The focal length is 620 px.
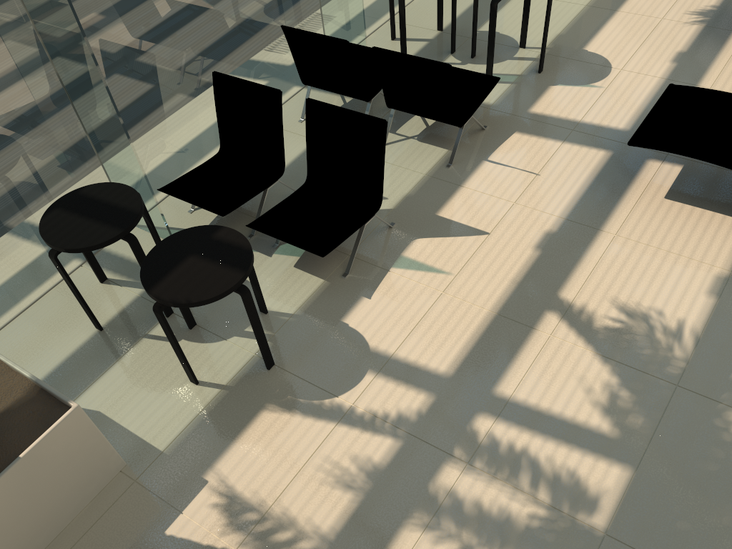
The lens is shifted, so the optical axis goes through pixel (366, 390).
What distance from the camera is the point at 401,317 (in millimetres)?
4350

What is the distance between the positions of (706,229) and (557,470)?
2.40 meters

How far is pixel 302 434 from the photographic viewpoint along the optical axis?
3.85m

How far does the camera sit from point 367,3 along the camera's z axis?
21.7ft

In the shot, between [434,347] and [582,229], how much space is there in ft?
5.23

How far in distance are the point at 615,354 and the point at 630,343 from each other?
14 centimetres

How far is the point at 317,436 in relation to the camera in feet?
12.6

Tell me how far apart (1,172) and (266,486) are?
9.20ft

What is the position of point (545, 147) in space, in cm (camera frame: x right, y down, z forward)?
(154, -209, 535)

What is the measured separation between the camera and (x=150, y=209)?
486 centimetres

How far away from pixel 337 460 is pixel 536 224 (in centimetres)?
249

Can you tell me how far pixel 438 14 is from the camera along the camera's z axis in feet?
21.8

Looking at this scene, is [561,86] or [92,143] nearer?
[92,143]

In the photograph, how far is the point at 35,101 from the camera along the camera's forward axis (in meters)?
4.17

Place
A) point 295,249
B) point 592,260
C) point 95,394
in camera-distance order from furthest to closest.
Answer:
point 295,249 > point 592,260 > point 95,394

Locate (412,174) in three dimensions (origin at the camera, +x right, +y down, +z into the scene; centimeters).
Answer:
(39, -184, 530)

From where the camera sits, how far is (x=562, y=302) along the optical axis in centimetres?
429

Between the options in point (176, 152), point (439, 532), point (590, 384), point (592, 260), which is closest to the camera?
point (439, 532)

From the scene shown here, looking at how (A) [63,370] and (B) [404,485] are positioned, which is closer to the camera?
(B) [404,485]

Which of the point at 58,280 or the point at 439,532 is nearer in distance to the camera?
the point at 439,532

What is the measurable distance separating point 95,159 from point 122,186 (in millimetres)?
707

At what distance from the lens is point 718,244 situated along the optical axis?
4487 mm

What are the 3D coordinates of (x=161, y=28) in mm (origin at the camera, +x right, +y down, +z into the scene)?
(-1548, -2748, 4728)
